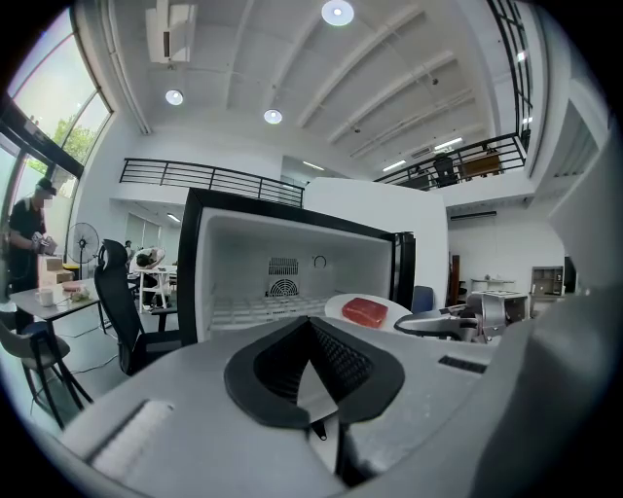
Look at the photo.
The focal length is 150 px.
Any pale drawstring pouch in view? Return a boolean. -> false
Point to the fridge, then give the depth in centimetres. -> x=243, y=254, 35 centimeters
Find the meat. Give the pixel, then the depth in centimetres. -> x=364, y=311, 21 centimeters
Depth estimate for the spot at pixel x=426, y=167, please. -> Estimated at 294 centimeters.
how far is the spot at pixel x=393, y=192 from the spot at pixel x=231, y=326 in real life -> About 271 centimeters.
